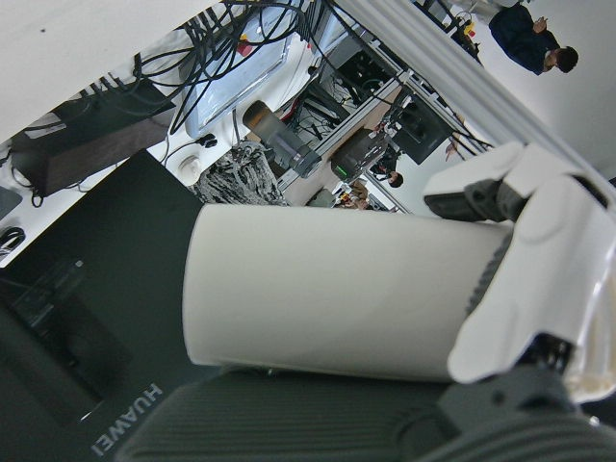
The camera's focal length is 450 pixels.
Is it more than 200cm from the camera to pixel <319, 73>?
no
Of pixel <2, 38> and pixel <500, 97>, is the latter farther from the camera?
yes
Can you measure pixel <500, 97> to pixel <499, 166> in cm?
53.5cm
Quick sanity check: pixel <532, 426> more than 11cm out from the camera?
no
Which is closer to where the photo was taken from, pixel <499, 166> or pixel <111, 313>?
pixel <499, 166>
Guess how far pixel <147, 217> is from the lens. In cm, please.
62.4cm
